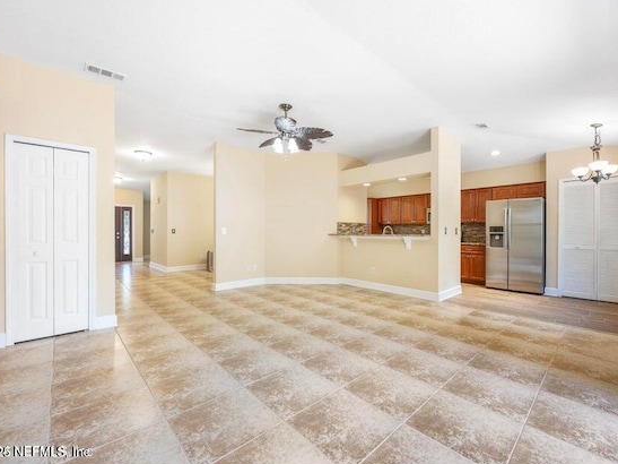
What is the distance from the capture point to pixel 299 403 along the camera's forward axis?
6.64ft

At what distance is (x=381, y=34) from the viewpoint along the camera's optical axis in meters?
2.44

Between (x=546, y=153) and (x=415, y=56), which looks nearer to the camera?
(x=415, y=56)

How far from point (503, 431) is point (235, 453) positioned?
154 centimetres

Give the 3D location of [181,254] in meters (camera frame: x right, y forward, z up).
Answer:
(-3.78, 9.08, -0.66)

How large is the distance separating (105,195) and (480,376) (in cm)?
443

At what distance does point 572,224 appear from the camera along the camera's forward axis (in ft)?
16.6

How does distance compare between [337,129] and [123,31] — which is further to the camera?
[337,129]

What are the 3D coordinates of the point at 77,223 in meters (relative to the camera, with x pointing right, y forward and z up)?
(-2.65, 3.58, 0.10)

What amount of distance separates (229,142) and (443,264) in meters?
4.65

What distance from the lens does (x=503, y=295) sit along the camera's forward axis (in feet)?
17.3

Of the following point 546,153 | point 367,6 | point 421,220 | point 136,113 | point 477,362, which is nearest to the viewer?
point 367,6

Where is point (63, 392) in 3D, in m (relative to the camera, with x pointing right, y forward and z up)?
(-1.78, 2.28, -1.17)

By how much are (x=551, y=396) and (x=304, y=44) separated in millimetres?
3500

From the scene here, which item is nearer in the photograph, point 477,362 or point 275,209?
point 477,362

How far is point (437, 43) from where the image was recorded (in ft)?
8.06

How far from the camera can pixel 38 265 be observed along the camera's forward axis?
339 centimetres

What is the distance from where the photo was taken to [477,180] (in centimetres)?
691

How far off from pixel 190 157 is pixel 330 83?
15.9ft

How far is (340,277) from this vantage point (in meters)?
6.51

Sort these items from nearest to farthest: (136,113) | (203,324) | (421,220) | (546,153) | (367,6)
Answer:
1. (367,6)
2. (203,324)
3. (136,113)
4. (546,153)
5. (421,220)

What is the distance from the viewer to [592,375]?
2278mm

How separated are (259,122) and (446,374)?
4.22 m
